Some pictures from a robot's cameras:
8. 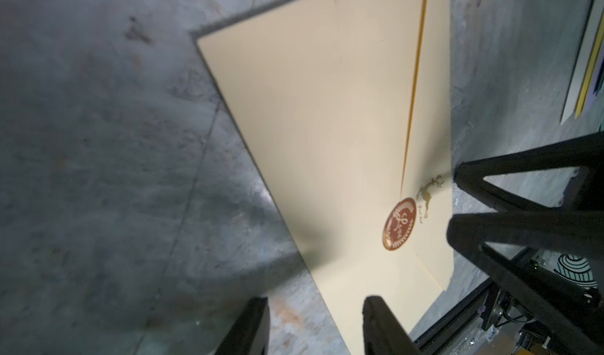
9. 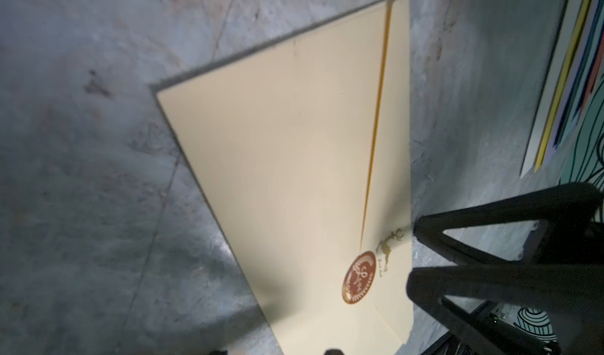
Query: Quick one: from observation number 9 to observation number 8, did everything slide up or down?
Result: up
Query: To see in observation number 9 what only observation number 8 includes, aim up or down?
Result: down
